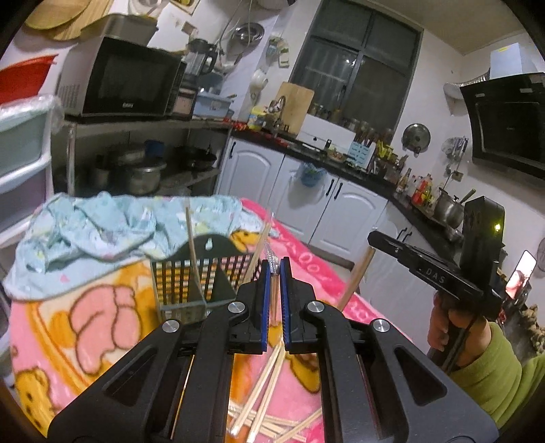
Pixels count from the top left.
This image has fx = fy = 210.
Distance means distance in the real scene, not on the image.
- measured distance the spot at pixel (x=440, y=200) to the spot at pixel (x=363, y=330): 139.6 centimetres
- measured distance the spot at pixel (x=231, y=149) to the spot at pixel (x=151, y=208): 112.9 centimetres
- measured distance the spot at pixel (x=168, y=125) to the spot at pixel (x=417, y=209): 140.2 centimetres
